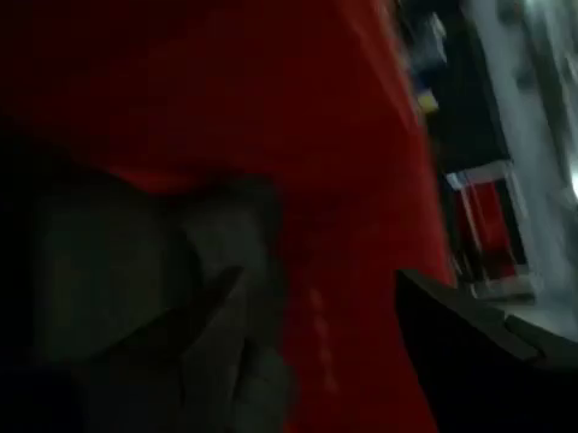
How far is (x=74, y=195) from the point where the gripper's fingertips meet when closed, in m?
0.159

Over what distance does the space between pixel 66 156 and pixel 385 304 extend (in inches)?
12.83

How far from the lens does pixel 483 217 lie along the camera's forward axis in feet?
13.134

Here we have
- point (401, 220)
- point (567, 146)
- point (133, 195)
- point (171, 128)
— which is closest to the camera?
point (171, 128)

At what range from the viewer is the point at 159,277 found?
0.239 meters

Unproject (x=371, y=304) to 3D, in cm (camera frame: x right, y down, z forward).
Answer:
(8.7, 9.4, 41.4)

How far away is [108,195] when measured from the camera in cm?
22.2

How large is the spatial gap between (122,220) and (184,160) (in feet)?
0.178

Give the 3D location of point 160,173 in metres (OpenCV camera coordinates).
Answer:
(-0.086, -0.029, 0.260)

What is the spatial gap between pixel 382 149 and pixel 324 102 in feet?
0.593

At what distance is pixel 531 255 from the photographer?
169.34 inches

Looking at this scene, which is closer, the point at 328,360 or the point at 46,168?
the point at 46,168

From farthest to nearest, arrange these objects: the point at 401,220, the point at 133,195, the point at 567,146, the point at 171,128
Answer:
1. the point at 567,146
2. the point at 401,220
3. the point at 133,195
4. the point at 171,128

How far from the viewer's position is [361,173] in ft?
1.336

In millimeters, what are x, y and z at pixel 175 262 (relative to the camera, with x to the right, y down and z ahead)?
(-74, 30, 251)

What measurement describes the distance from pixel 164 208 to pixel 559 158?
485.0 cm

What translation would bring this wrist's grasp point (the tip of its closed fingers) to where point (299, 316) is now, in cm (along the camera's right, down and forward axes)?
(0.2, 9.4, 33.3)

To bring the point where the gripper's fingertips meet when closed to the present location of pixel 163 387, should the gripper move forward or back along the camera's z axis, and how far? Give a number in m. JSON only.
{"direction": "back", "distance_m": 0.057}

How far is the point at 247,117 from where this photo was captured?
0.206 metres

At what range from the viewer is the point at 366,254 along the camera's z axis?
0.415 meters

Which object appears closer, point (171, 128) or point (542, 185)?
point (171, 128)

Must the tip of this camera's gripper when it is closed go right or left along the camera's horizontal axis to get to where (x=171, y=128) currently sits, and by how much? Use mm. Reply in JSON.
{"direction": "left", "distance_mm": 69}

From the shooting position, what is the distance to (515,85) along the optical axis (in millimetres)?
4155

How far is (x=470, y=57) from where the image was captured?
414.8 centimetres

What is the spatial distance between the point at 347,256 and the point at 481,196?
4066 millimetres

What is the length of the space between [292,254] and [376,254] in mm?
94

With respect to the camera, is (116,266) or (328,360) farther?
(328,360)
